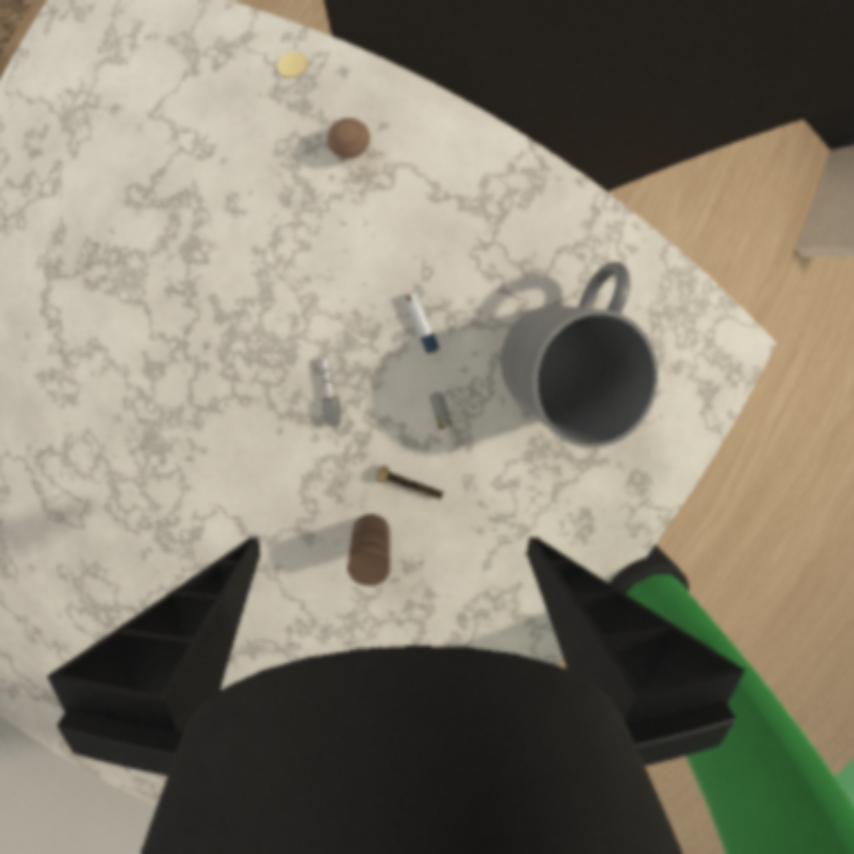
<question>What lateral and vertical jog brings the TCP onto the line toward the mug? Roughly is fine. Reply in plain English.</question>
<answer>Needs 148 millimeters right and 15 millimeters up to point at the mug.</answer>
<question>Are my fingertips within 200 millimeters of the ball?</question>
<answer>No.</answer>
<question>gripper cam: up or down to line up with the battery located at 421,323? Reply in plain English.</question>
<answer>That's a move up.</answer>
